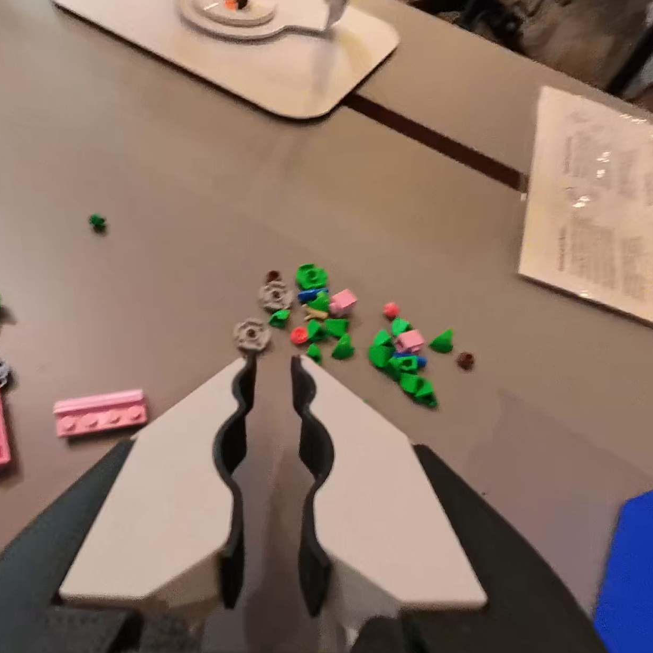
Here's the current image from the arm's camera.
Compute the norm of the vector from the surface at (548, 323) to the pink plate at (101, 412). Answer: 0.225 m.
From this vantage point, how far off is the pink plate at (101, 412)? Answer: 0.151 m.
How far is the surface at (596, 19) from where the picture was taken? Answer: 2.671 m.
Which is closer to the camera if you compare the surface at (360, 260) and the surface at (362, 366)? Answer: The surface at (362, 366).
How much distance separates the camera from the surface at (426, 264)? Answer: 0.250 m.
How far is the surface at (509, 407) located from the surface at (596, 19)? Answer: 3.177 m.
